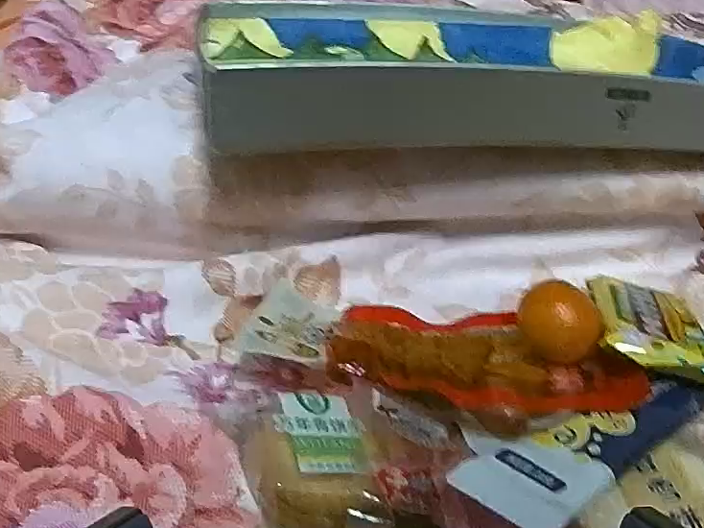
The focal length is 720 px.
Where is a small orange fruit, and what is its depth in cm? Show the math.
Location: (558, 321)
Endpoints: (527, 290), (591, 354)
Span in pixels = √((591 − 527)² + (354 − 290)²) = 91 px
Physical span ≈ 3.7 cm
Distance = focal length × physical span ÷ span in pixels = 720 × 3.7 ÷ 91 = 29.3 cm
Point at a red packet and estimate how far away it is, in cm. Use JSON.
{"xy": [475, 364], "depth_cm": 28.3}
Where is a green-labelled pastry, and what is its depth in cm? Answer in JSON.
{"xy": [318, 463], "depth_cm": 23.4}
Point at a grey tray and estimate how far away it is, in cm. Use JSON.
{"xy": [523, 117], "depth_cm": 29.4}
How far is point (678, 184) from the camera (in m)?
0.349
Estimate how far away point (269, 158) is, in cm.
31.4
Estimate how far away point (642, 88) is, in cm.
29.7
